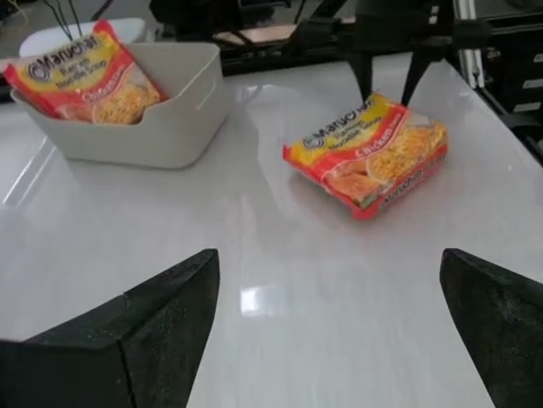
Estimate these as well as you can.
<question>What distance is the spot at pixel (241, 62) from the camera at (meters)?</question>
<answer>0.544 m.</answer>
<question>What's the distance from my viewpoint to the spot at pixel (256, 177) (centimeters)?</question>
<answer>38.0 cm.</answer>
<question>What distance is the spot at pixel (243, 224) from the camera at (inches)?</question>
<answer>13.2 in.</answer>
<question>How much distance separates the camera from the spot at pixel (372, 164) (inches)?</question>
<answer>12.6 in.</answer>
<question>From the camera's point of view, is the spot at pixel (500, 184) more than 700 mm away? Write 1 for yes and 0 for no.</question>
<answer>0</answer>
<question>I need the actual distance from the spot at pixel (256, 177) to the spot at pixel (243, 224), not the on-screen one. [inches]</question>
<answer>2.6 in.</answer>
